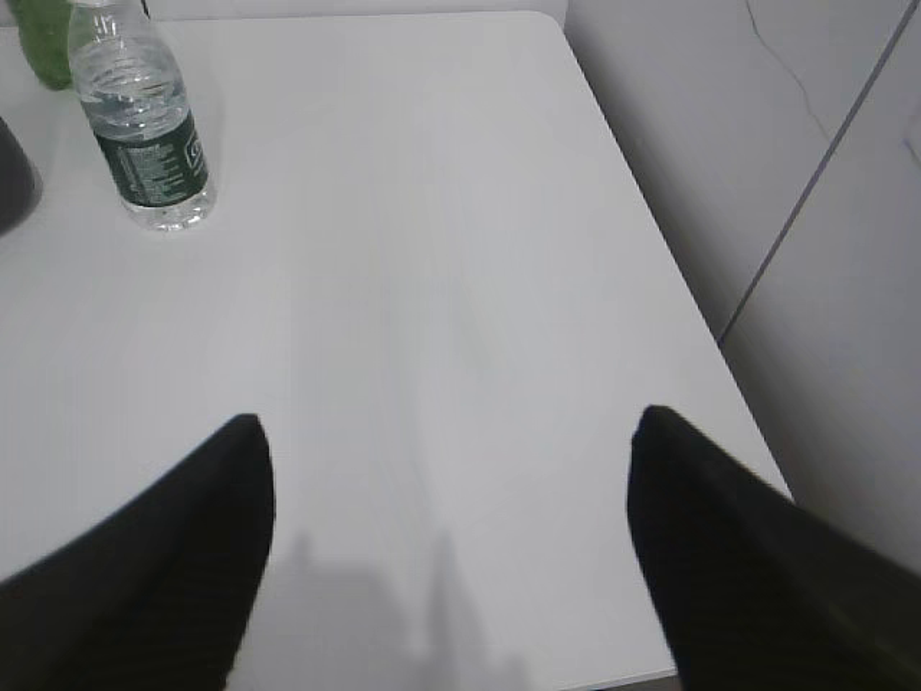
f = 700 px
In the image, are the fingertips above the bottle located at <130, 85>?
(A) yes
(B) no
(B)
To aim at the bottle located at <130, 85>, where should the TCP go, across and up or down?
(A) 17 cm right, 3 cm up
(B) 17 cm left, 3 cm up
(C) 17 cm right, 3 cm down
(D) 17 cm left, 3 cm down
(B)
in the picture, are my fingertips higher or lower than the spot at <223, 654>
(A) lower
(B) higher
(B)
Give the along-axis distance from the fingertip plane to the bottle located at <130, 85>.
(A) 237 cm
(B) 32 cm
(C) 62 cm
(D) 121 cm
(B)
